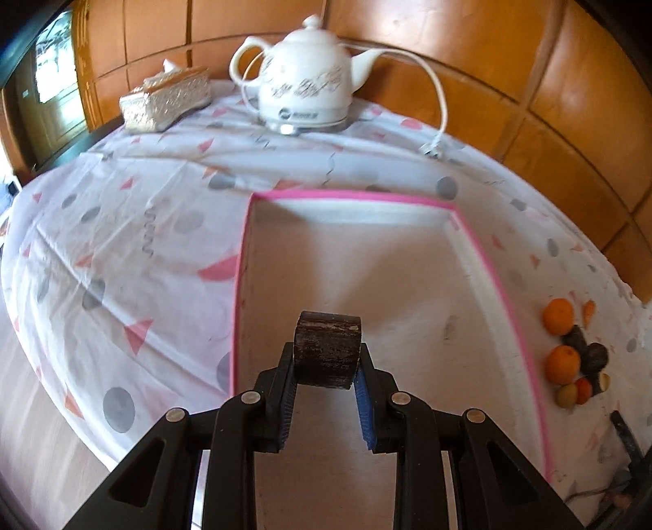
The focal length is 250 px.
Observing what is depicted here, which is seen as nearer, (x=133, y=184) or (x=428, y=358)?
(x=428, y=358)

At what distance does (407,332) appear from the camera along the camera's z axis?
16.2 cm

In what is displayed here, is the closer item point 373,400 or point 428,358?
point 373,400

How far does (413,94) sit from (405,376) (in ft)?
1.491

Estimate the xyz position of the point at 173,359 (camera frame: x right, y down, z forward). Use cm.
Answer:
(-9.4, 4.7, 13.2)

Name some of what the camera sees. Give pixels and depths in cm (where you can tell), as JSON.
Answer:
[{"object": "glittery tissue box", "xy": [165, 100], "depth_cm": 28.9}, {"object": "dark brown chunk", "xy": [327, 349], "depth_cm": 10.0}, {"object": "white kettle", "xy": [306, 82], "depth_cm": 25.5}, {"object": "tablecloth", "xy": [122, 253], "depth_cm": 17.1}, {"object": "small red fruit", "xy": [584, 389]}]

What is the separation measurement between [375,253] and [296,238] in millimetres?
64

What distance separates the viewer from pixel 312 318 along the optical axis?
4.20 inches

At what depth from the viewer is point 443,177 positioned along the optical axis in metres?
0.264

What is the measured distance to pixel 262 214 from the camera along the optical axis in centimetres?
19.1

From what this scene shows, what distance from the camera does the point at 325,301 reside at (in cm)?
16.7

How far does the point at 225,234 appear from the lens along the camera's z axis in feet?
0.643

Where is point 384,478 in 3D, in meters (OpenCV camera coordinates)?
(0.034, 0.110, 0.107)

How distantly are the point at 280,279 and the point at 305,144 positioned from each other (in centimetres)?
20.4

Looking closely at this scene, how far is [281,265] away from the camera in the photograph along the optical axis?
17.9cm

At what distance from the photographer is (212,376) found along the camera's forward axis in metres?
0.131

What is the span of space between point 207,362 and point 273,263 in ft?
0.272

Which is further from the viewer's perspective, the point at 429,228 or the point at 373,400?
the point at 429,228
